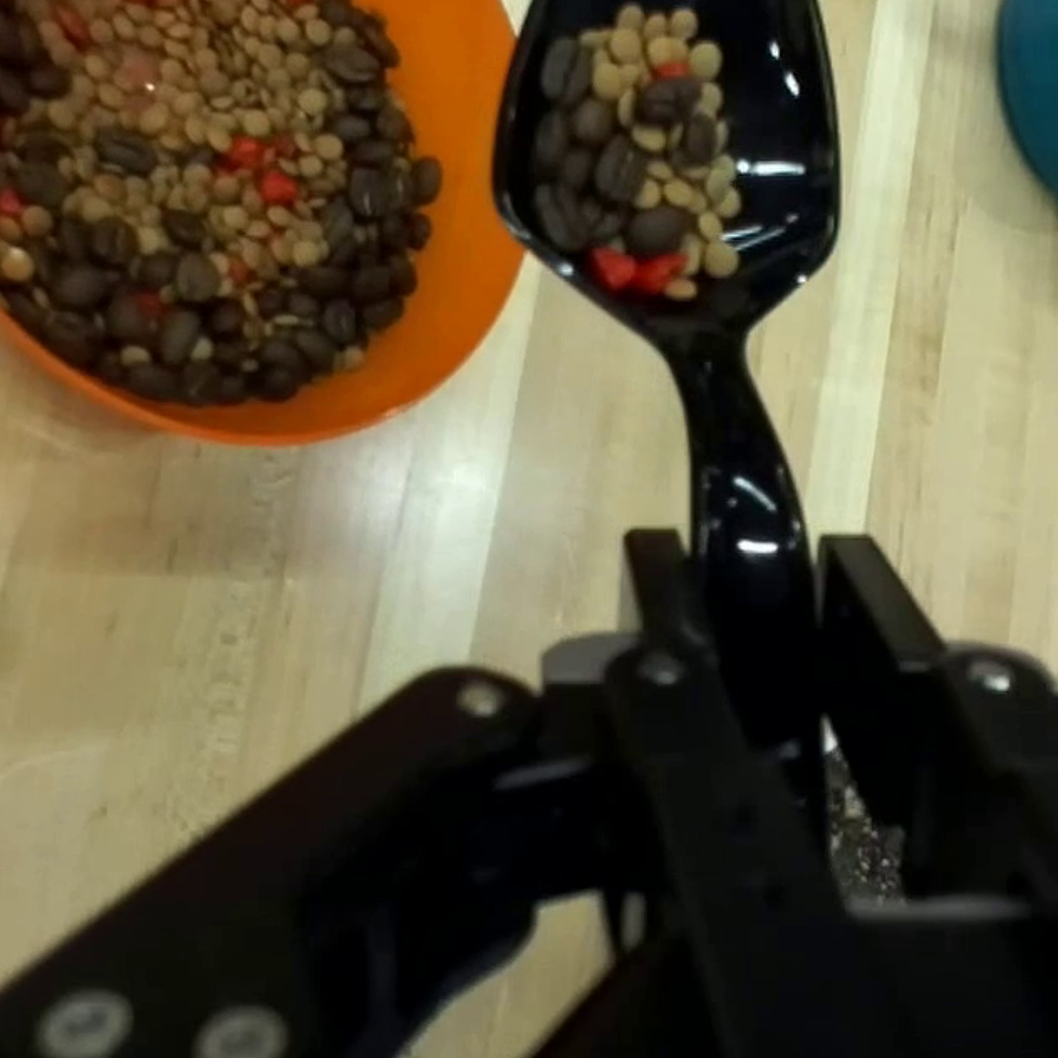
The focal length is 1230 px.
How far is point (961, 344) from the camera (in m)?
0.41
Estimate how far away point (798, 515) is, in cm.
16.4
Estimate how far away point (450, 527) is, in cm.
28.8
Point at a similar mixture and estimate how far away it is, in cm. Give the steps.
Location: (637, 203)
Edge pixels: (636, 5), (636, 292)
Span in the image = 292 − 5 = 287 px
Physical span ≈ 3.9 cm
Distance from the camera = focal length × physical span ÷ span in the image = 1230 × 3.9 ÷ 287 = 16.7 cm
